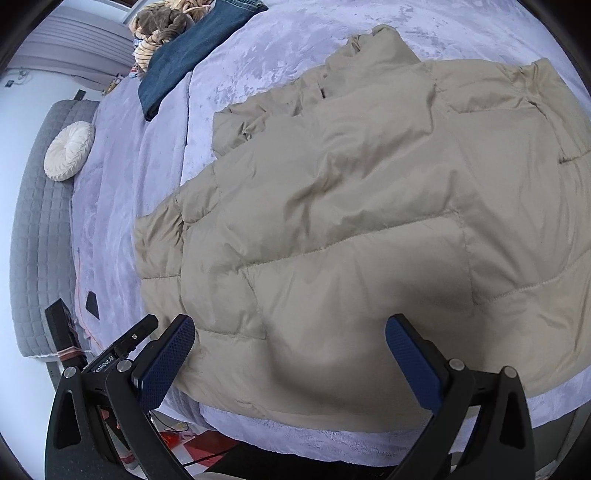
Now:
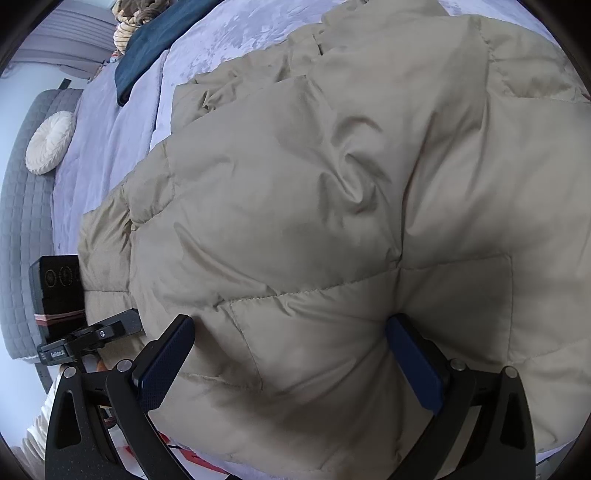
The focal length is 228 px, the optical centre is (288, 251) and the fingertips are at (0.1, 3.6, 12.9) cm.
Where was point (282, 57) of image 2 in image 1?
[296, 97]
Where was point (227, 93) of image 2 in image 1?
[259, 124]
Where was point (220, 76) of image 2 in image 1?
[249, 108]
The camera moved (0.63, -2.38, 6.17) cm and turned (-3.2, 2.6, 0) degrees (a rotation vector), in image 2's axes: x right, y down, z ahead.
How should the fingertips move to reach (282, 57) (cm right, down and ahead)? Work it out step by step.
Match in image 1: (296, 97)
Lens distortion: too large to triangulate
Depth ≈ 11.9 cm
Right of the camera ≈ -0.4 cm
Down from the camera ≈ -13.9 cm
From the fingertips = (right, down, depth) − fingertips = (-0.4, -13.9, 11.9) − (0.1, 3.6, 12.9) = (-0.5, -17.5, -1.0) cm
Is that point where the fingertips would close? no
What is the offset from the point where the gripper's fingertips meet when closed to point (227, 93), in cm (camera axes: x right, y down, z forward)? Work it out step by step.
Match in image 1: (259, 124)
Lens distortion: too large to triangulate
Depth ≈ 13.4 cm
Right of the camera ≈ -4.5 cm
Down from the camera ≈ -11.7 cm
From the fingertips = (right, down, depth) − fingertips = (-4.5, -11.7, 13.4) − (0.1, 3.6, 12.9) = (-4.6, -15.3, 0.5) cm
Is that point where the fingertips would close? no
